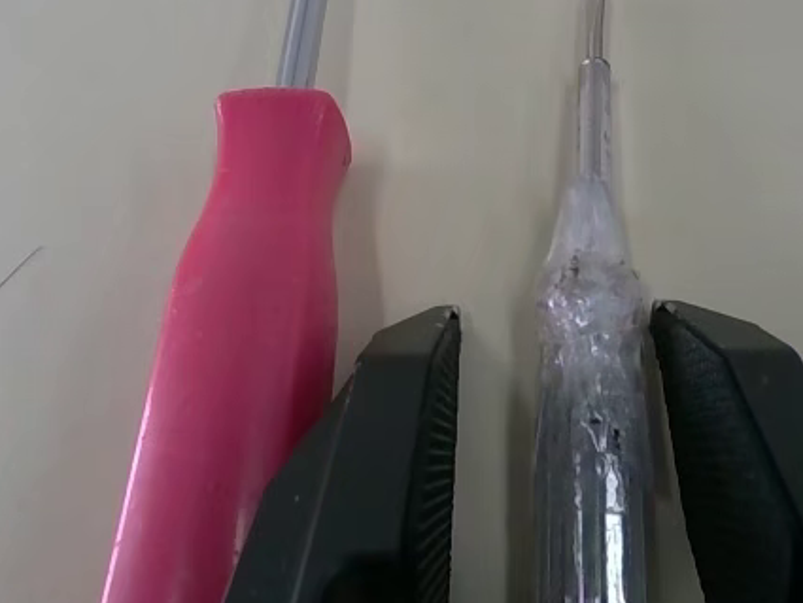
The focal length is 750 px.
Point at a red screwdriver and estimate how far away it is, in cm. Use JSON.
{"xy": [242, 371], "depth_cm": 8.6}
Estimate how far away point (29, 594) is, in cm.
8.6
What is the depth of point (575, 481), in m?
0.085
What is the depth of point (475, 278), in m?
0.107
